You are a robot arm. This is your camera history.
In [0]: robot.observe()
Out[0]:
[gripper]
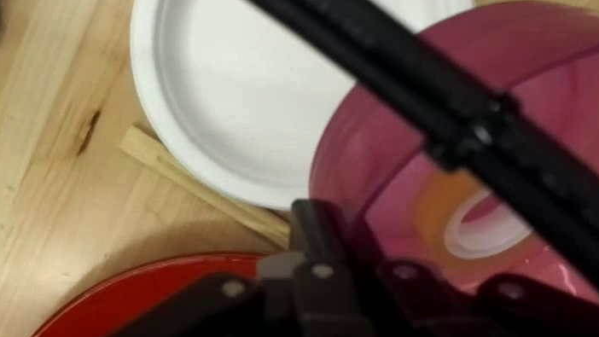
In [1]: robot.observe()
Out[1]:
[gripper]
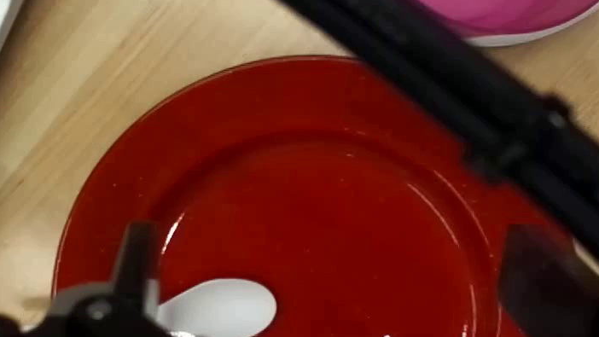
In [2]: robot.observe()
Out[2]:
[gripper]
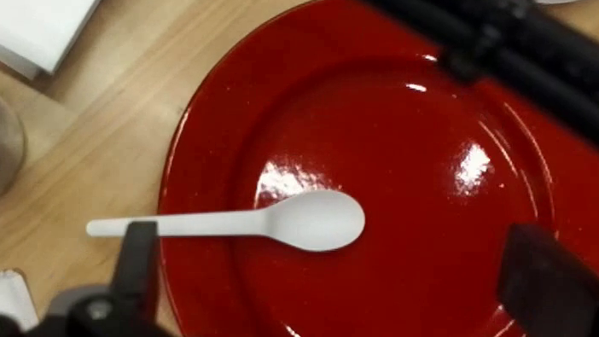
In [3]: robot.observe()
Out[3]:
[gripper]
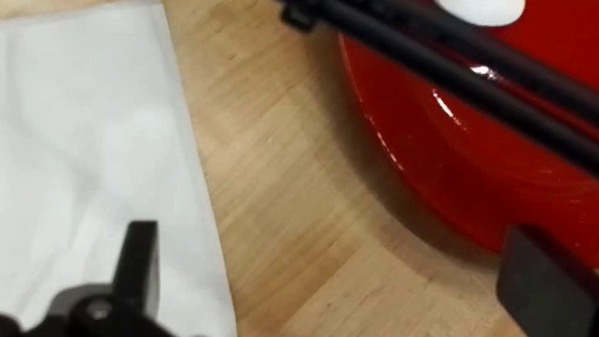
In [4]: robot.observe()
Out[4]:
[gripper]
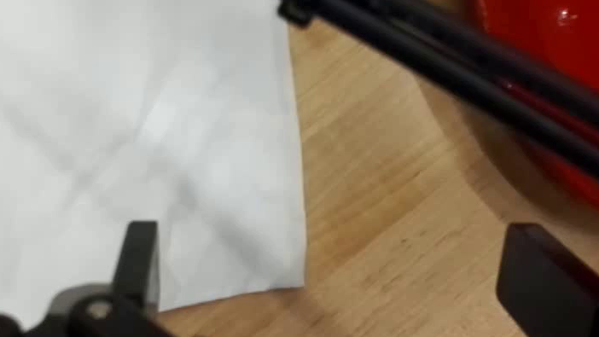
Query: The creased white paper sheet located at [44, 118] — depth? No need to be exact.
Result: 8in
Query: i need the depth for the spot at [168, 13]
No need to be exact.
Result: 9in
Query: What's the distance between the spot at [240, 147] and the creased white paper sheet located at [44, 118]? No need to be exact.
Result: 3in
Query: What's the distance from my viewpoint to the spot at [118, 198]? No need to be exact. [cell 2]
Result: 13in
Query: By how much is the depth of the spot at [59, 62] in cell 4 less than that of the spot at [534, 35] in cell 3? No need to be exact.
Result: 5in
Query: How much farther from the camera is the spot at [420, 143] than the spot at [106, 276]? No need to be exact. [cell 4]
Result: 2in
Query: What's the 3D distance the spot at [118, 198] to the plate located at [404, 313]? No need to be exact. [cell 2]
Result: 7in
